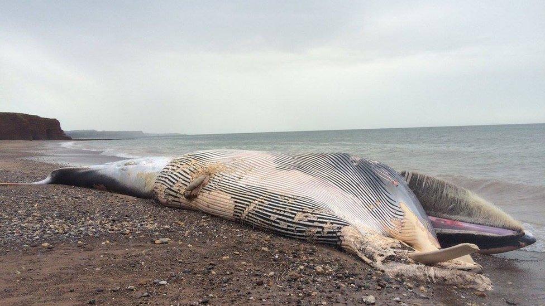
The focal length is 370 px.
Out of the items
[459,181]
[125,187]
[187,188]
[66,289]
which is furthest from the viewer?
[459,181]

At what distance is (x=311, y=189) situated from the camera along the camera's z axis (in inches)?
193

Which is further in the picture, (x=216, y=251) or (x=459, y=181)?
(x=459, y=181)

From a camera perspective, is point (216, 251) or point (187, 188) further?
point (187, 188)

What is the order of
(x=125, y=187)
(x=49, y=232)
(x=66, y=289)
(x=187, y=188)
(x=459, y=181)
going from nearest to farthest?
(x=66, y=289), (x=49, y=232), (x=187, y=188), (x=125, y=187), (x=459, y=181)

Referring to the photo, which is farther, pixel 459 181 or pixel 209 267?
pixel 459 181

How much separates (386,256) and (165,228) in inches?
110

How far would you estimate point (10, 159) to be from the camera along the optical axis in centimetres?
1803

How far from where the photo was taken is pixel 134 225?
16.4 feet

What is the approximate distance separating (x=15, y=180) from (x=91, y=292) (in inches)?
305

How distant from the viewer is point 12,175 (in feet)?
33.6

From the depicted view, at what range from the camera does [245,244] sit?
4367 millimetres

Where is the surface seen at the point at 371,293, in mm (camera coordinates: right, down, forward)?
(890, 1271, 3359)

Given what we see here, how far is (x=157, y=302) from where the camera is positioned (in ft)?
9.59

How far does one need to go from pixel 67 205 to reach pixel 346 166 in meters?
4.40

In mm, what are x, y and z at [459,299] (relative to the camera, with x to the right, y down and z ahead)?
(1700, 1333, 3375)

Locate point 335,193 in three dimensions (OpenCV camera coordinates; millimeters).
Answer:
(840, 533, 4930)

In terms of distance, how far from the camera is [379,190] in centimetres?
511

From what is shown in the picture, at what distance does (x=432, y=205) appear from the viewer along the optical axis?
604 cm

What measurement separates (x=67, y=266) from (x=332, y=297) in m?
2.52

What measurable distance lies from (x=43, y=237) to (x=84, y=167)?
12.4 feet

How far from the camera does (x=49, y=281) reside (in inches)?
125

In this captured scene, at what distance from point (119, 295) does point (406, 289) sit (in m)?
2.55
